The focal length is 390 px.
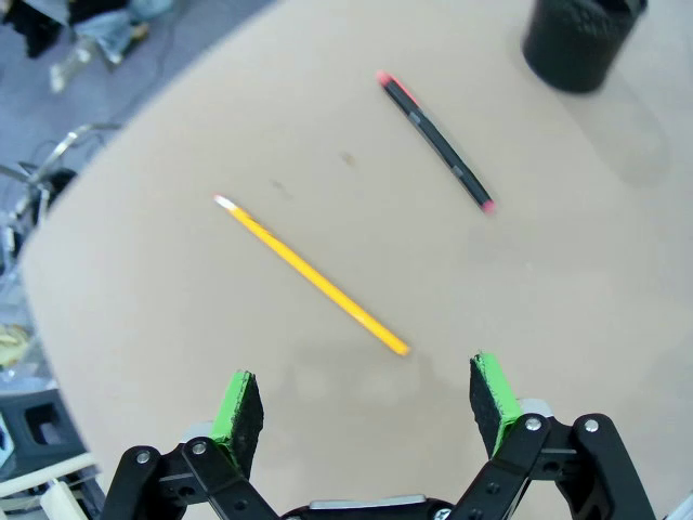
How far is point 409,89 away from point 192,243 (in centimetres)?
21.8

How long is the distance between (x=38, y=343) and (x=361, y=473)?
5.745 ft

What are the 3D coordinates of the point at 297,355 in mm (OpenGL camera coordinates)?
(-36, -66, -281)

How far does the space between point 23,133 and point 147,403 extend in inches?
95.43

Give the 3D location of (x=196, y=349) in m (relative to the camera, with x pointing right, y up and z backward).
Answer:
(-0.121, -0.068, -0.297)

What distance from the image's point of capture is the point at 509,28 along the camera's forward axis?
281 mm

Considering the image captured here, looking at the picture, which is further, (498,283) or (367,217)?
(367,217)

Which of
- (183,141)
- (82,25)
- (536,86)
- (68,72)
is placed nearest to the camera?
(536,86)

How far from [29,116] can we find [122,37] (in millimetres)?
879

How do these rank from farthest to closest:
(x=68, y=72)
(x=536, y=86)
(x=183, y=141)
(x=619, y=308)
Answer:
(x=68, y=72)
(x=183, y=141)
(x=536, y=86)
(x=619, y=308)

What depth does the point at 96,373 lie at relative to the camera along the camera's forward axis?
315mm

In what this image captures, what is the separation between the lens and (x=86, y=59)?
1.635m

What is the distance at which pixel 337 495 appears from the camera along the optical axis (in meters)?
0.260

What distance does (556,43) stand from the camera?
22.2cm

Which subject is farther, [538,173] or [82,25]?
[82,25]

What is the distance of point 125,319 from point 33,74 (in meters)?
2.716

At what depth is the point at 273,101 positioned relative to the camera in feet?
1.024

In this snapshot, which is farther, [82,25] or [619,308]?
[82,25]

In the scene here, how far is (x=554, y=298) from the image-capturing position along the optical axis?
0.250 m

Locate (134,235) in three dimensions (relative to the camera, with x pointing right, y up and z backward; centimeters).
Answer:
(-19.3, 2.7, -32.4)

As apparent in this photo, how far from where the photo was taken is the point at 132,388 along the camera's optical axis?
0.305m

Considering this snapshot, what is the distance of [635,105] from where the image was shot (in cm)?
25.2

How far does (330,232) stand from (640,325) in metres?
0.247
